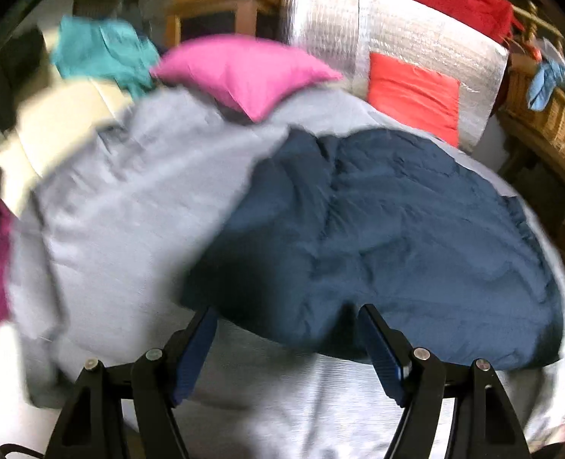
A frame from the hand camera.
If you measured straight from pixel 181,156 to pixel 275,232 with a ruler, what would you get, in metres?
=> Just about 0.276 metres.
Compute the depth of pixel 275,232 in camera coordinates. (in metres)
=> The camera is 0.150 metres from pixel 275,232.
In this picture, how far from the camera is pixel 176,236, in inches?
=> Around 8.9 inches.
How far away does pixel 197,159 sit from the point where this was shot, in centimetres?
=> Looks like 33.7 centimetres.
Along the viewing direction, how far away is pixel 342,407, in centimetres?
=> Maybe 12.7 centimetres.
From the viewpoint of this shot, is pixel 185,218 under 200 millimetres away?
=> No.
